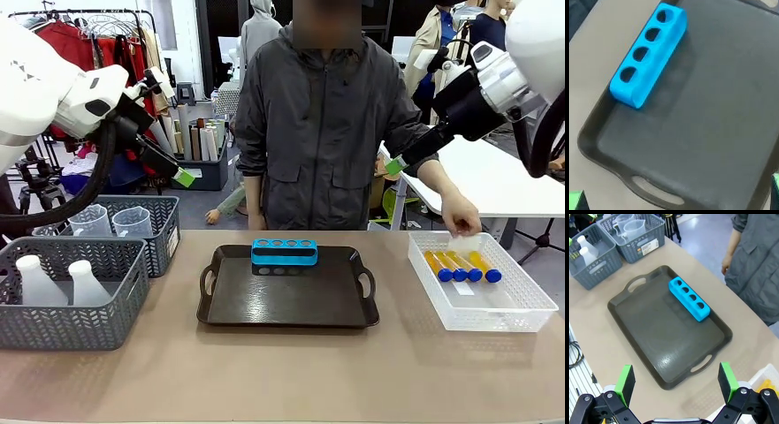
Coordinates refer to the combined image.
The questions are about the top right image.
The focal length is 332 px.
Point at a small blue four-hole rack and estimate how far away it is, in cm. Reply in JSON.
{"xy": [648, 54], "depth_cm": 49.4}
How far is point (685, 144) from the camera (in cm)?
49.0
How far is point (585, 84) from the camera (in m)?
0.560
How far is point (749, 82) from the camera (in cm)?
51.0
